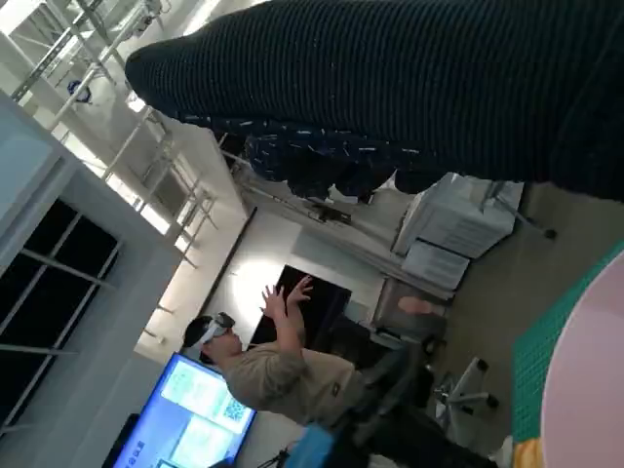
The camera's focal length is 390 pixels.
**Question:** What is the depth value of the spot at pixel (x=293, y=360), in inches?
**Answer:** 55.0 inches

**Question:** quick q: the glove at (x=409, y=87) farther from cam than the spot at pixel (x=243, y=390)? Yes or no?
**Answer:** no

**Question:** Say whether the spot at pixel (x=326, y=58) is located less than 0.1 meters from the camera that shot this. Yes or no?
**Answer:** yes

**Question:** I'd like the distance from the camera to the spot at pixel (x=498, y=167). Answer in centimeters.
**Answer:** 7.6 centimeters

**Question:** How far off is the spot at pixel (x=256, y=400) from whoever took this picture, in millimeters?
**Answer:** 1393 millimeters

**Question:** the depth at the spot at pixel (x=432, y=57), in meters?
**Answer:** 0.074 meters

